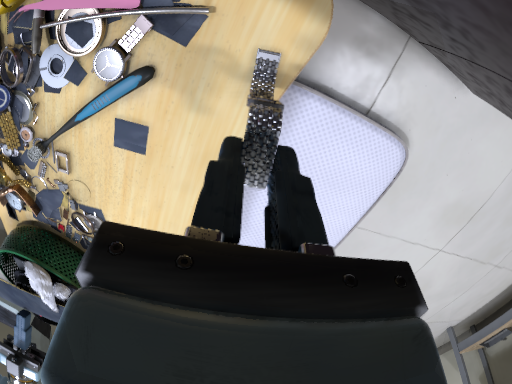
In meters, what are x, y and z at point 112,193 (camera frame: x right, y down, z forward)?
(-0.172, 0.002, 0.285)

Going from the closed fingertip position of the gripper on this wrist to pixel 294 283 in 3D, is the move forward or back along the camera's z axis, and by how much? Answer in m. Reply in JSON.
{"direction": "back", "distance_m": 0.091}

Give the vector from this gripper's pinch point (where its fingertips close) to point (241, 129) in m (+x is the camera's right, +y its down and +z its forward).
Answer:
(-0.013, -0.040, 0.083)

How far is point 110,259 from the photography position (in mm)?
55

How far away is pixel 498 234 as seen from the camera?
2.532 ft

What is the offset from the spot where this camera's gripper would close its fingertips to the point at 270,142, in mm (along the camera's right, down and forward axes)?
(8, -10, -10)

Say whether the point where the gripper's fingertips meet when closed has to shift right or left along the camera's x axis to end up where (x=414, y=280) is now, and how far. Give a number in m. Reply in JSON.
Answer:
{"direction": "right", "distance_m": 0.049}

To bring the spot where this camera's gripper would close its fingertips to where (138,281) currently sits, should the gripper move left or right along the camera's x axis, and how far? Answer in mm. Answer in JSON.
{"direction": "left", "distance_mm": 26}

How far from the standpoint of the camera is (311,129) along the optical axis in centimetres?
47.1

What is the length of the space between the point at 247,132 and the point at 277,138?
0.054 feet

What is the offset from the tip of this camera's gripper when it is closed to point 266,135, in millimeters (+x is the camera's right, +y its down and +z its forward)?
(6, -13, -12)

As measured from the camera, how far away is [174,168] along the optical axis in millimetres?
263

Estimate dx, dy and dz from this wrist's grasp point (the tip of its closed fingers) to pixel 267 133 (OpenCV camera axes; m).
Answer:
(0.006, -0.014, -0.013)

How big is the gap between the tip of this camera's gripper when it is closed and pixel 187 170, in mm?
132

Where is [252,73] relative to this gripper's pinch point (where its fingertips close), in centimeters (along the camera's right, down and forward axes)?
(-0.3, -8.0, 5.1)

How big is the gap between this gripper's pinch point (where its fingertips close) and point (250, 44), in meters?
0.106

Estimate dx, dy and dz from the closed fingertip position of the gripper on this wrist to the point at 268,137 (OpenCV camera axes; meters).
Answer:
(0.007, -0.012, -0.012)

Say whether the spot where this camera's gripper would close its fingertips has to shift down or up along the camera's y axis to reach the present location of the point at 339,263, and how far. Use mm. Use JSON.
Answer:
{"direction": "down", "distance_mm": 37}
